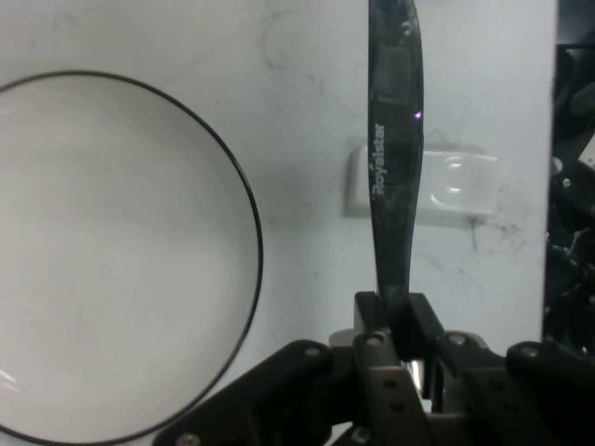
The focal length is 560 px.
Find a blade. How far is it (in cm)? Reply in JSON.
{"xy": [395, 84], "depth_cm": 16.5}
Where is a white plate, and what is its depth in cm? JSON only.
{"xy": [131, 239], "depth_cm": 31.2}
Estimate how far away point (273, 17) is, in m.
0.317
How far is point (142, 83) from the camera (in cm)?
30.9
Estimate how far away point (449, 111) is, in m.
0.315
